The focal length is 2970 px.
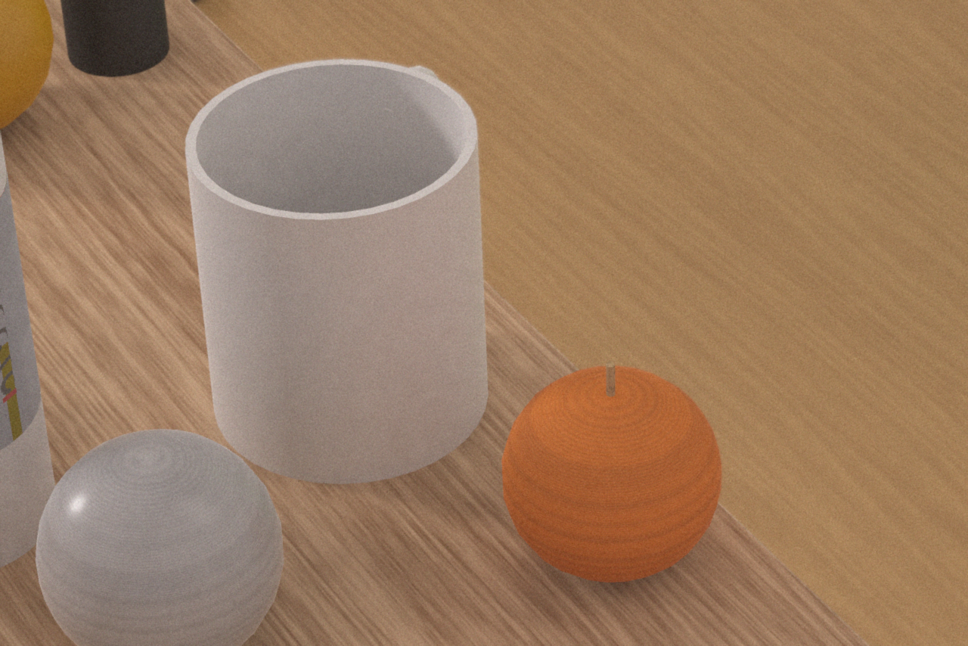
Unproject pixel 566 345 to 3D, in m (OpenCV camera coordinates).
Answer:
(0.056, 0.015, 2.026)

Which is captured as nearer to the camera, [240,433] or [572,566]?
[572,566]

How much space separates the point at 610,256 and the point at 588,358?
120 millimetres

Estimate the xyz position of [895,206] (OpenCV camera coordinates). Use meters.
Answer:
(0.297, -0.084, 2.146)

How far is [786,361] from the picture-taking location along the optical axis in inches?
78.88

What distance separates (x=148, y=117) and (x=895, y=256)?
1.134 metres

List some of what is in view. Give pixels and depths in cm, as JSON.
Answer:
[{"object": "ball", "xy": [159, 545], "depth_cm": 76.9}]

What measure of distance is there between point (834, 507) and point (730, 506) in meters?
0.066

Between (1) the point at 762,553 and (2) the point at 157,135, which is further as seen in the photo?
(2) the point at 157,135

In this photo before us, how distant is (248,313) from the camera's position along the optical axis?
848mm

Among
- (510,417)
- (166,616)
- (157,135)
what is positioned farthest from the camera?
(157,135)

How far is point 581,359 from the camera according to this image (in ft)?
6.602

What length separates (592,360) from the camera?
201.1 centimetres

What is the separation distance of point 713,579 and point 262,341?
0.145 m

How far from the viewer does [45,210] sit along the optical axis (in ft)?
3.263

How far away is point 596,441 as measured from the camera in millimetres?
803

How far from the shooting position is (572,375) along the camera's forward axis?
827mm

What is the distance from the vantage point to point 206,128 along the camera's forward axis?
864mm
